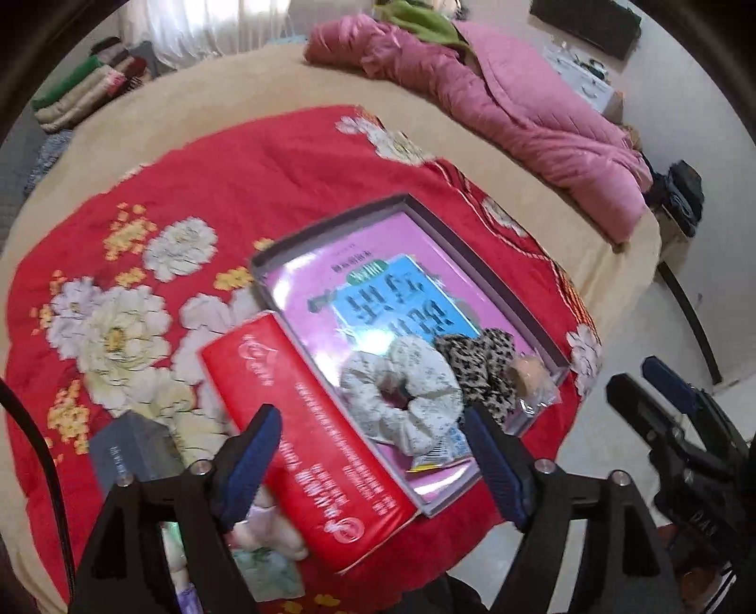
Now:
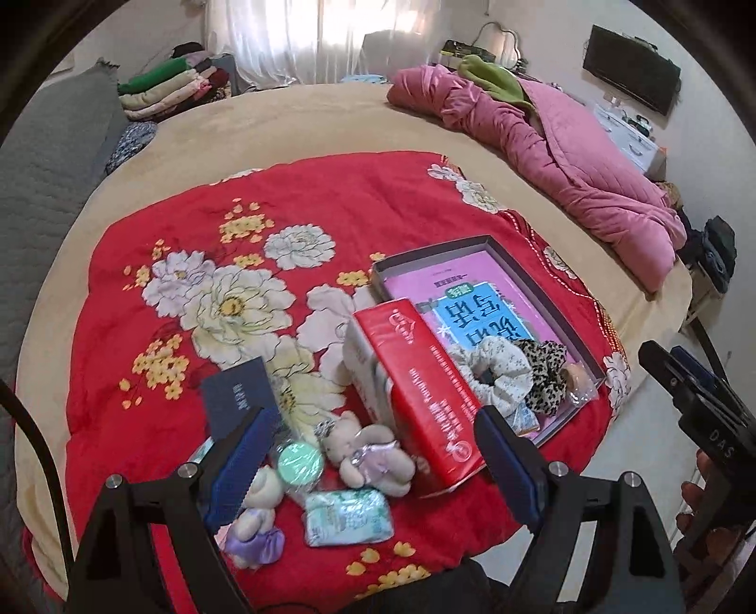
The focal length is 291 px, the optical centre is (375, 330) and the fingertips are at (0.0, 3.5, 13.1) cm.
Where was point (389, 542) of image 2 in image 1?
[306, 597]
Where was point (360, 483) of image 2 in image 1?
[254, 545]
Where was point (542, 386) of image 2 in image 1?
[480, 400]
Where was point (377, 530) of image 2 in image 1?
[285, 591]
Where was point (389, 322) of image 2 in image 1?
[240, 356]
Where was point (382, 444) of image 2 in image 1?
[263, 507]
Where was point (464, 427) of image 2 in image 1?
[350, 498]
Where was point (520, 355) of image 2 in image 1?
[442, 368]
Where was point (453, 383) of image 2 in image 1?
[332, 436]
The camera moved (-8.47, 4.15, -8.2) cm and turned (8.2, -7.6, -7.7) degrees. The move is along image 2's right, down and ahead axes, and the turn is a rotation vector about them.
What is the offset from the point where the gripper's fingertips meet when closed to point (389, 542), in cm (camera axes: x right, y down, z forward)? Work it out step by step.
In image 1: (306, 597)
Lens distortion: too large to triangulate
Depth ≈ 22.9 cm
Right of the camera ≈ 1.4 cm
Down from the camera ≈ 20.8 cm
From the fingertips = (right, down, depth) − fingertips = (1.4, 20.8, 22.9) − (0.0, 3.5, 13.1) = (1.4, 17.3, 9.8) cm
If I closed now, would that point be between the fingertips? no
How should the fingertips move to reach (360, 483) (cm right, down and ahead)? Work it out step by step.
In image 1: (254, 545)
Lens distortion: too large to triangulate
Depth ≈ 23.5 cm
Right of the camera ≈ -1.3 cm
Down from the camera ≈ 13.8 cm
From the fingertips = (right, down, depth) − fingertips = (-1.3, 13.8, 23.5) − (0.0, 3.5, 13.1) = (-1.3, 10.3, 10.4) cm
If I closed now, would that point be between the fingertips? no
